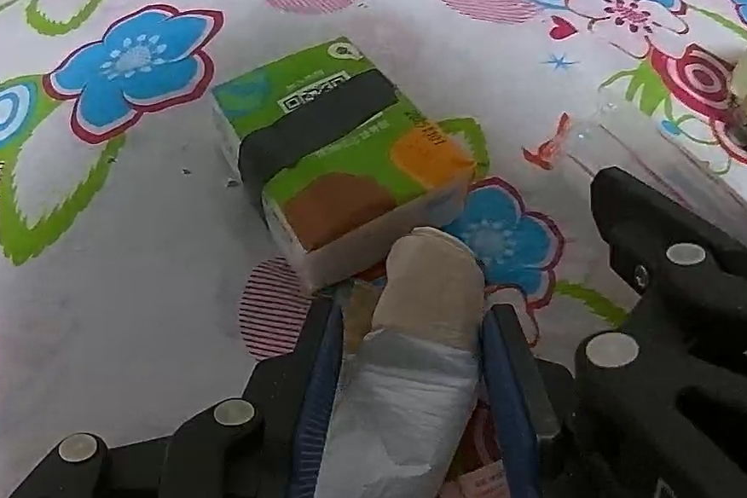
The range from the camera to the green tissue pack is 0.138 m.
